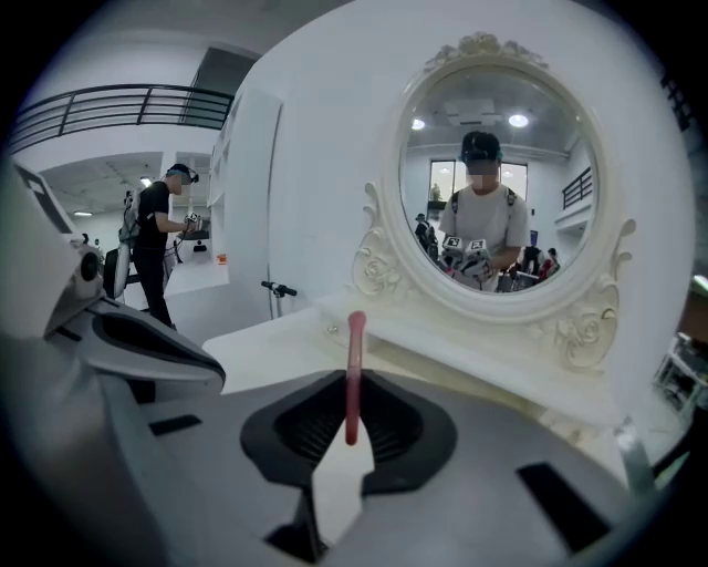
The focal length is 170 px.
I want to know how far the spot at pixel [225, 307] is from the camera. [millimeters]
813 millimeters.

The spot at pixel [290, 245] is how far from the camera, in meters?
0.748 meters.

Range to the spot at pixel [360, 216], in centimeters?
46.1 centimeters.

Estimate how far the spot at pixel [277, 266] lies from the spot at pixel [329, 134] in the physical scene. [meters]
0.680 meters.

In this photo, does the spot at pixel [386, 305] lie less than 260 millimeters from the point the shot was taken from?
No.

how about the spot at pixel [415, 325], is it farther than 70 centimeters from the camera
No.

